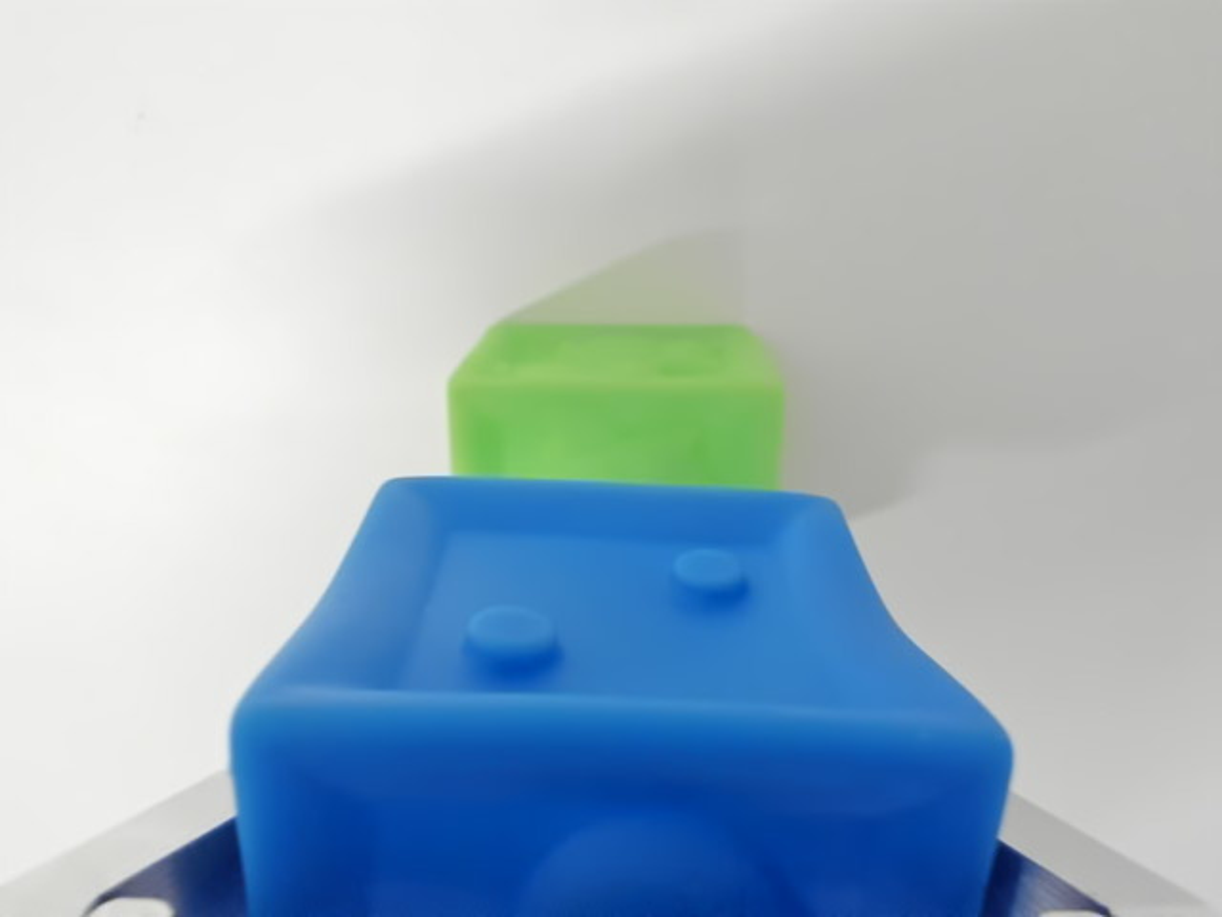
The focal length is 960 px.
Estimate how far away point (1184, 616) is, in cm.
21.8
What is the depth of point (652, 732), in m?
0.070
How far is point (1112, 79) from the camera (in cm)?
18.6
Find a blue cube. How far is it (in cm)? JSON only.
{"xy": [430, 734], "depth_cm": 7.0}
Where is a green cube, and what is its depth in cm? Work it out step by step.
Pixel: (596, 402)
Endpoints: (449, 403), (781, 406)
Apparent size = √((781 − 449)² + (406 − 403)²) = 332 px
Physical size ≈ 5.2 cm
Distance from the camera = focal length × physical size ÷ apparent size = 960 × 5.2 ÷ 332 = 15.0 cm
